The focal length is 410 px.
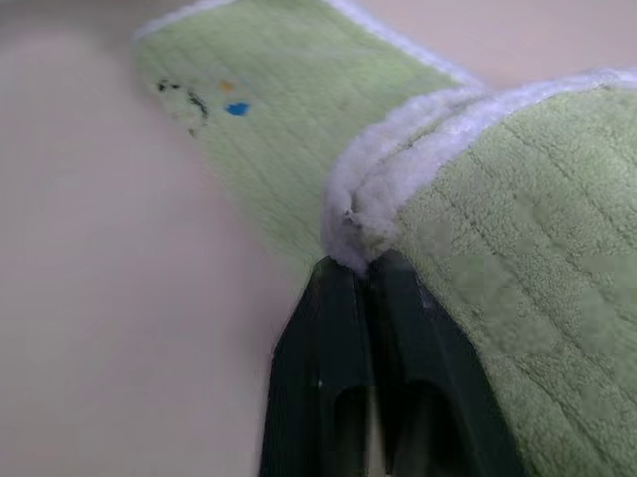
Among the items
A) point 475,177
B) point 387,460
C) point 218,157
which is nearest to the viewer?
point 387,460

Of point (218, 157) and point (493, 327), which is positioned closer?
point (493, 327)

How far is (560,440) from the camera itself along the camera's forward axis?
0.225 feet

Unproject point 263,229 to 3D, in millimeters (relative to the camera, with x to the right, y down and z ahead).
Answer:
(-18, -3, 131)

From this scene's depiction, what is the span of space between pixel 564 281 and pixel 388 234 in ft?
0.125

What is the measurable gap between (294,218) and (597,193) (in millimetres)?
78

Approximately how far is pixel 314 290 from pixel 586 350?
53mm

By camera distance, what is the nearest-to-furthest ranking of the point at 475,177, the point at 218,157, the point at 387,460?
1. the point at 387,460
2. the point at 475,177
3. the point at 218,157

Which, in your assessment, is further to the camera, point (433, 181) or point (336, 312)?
point (433, 181)

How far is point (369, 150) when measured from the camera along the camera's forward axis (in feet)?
0.356

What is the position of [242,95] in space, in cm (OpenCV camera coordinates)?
(-3.2, -6.1, 17.3)

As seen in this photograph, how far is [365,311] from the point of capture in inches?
3.00

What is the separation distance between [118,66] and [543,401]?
225mm

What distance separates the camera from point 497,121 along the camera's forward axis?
0.107 m

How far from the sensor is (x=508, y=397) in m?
0.073

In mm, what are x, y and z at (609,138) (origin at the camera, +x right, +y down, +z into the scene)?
(73, -25, 102)

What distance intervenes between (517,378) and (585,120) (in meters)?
0.072

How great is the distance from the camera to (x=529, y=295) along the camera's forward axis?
84 millimetres

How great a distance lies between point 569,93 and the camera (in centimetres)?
11.3

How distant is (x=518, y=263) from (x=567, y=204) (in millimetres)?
20

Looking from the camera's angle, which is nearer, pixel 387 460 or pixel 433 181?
pixel 387 460

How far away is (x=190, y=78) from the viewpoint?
18.7 centimetres

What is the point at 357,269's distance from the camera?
8.0 cm
